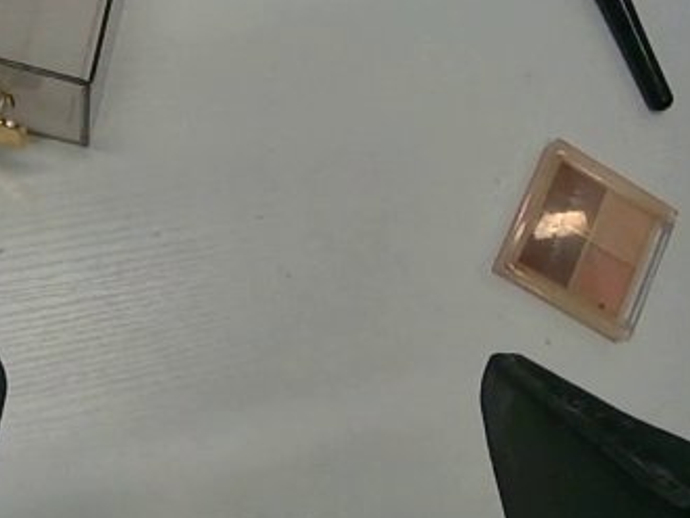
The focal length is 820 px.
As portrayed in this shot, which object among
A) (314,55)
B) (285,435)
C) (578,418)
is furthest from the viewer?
(314,55)

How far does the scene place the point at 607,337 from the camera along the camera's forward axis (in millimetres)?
366

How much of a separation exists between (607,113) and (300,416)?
0.203 m

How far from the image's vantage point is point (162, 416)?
305mm

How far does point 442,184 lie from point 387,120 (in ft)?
0.120

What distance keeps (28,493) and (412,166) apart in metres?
0.204

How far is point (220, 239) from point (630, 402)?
192 mm

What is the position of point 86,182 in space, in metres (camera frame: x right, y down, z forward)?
(-0.101, -0.030, 0.314)

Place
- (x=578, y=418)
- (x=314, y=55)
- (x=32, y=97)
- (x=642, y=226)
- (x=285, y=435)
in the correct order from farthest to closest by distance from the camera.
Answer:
(x=642, y=226) > (x=314, y=55) > (x=285, y=435) > (x=32, y=97) > (x=578, y=418)

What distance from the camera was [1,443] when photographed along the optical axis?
0.286 m

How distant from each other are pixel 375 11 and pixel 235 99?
0.078 metres

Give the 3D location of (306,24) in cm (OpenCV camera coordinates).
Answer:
(-1.7, -10.2, 35.5)

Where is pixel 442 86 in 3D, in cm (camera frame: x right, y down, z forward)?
(4.2, -7.6, 36.8)

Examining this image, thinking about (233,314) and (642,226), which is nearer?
(233,314)

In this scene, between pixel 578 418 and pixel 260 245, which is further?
pixel 260 245

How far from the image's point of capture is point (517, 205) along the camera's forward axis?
367 mm

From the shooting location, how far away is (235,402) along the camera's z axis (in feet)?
1.033

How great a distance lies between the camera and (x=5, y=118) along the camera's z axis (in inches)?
11.36

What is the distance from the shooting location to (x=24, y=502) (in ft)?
0.936

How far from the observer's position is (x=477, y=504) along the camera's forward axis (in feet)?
1.105

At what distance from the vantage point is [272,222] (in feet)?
1.094

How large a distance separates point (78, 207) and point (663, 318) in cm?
26.0
